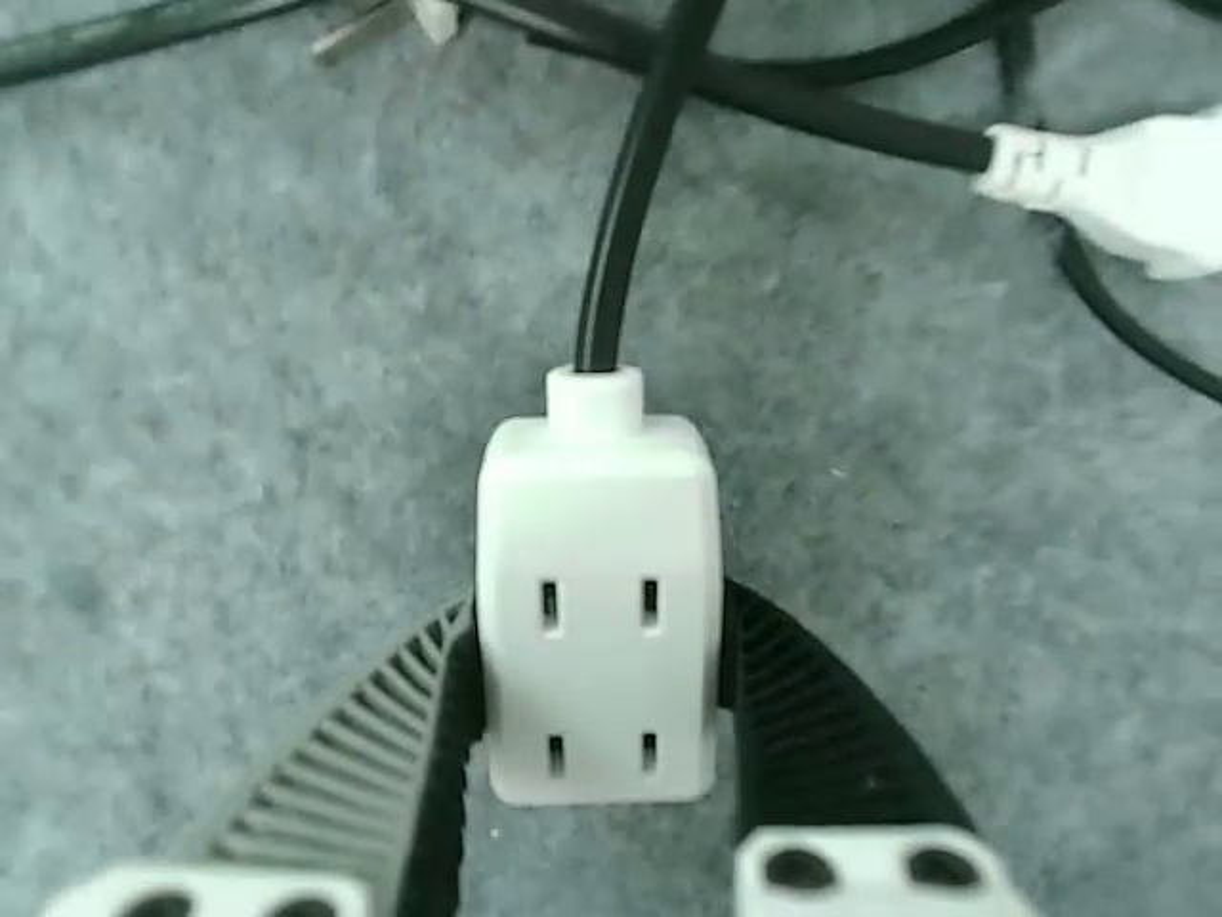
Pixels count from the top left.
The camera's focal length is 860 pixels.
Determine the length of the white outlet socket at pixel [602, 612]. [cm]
5.6 centimetres
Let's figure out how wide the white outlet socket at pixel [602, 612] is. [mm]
31 millimetres
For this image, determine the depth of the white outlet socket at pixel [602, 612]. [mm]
106 millimetres
